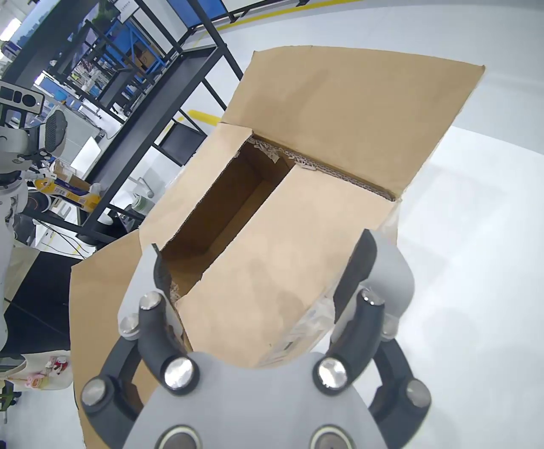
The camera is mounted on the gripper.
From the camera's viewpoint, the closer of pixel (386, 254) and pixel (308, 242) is pixel (386, 254).
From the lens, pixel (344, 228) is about eighteen centimetres away.
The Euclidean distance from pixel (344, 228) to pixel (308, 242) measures three centimetres.
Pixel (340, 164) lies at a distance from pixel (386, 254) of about thirteen centimetres.
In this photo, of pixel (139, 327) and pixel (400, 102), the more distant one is pixel (400, 102).
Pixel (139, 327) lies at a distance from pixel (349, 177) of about nineteen centimetres.
